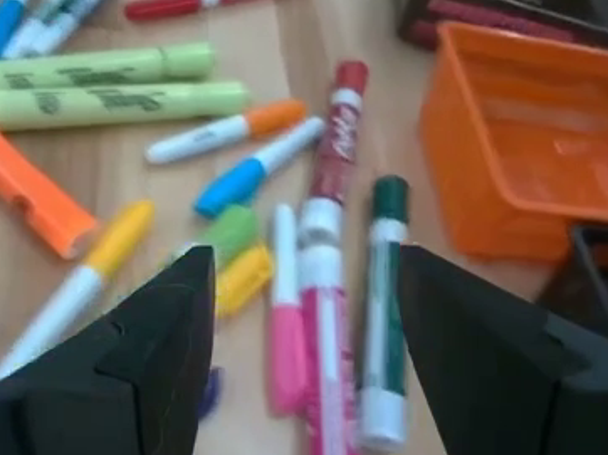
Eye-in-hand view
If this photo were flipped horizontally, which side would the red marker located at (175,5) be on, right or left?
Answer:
right
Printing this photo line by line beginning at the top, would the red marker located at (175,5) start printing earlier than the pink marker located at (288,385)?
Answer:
yes
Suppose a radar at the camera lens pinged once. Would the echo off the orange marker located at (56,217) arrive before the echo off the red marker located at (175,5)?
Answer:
yes
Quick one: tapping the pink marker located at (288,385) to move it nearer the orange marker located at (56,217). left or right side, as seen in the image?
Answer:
right
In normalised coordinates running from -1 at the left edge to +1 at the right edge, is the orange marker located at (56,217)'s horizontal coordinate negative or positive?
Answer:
negative
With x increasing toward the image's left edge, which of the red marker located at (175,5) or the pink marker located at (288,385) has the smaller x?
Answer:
the pink marker
